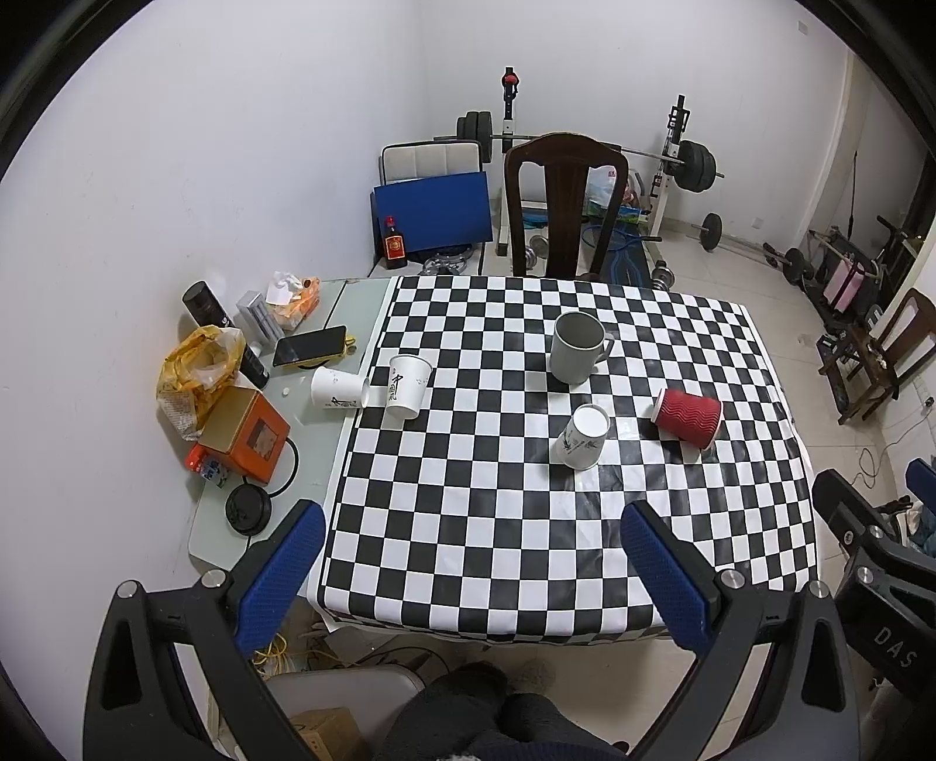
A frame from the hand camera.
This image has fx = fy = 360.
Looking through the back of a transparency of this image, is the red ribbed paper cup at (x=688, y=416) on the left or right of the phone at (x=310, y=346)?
left

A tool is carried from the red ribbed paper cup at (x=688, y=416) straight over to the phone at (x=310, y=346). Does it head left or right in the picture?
left

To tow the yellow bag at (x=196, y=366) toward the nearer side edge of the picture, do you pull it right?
no

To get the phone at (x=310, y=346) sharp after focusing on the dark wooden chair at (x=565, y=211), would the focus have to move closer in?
yes

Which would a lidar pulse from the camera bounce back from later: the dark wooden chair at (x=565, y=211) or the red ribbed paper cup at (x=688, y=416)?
the dark wooden chair

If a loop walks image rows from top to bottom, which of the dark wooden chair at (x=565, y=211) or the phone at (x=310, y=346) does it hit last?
the phone

